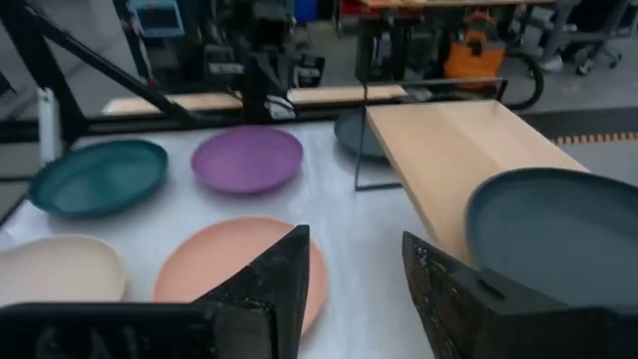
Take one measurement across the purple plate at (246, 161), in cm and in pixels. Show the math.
Actual size ≈ 18.6 cm
Edges: (191, 159), (301, 159)
Apparent size = 301 - 191 = 110 px
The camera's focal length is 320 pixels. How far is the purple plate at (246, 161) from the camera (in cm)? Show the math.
Depth = focal length * actual size / apparent size = 320 * 18.6 / 110 = 54.1 cm
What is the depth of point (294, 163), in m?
0.559
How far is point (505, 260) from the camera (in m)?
0.230
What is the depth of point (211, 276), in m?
0.391
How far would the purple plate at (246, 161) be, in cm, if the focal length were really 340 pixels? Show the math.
Depth = focal length * actual size / apparent size = 340 * 18.6 / 110 = 57.5 cm
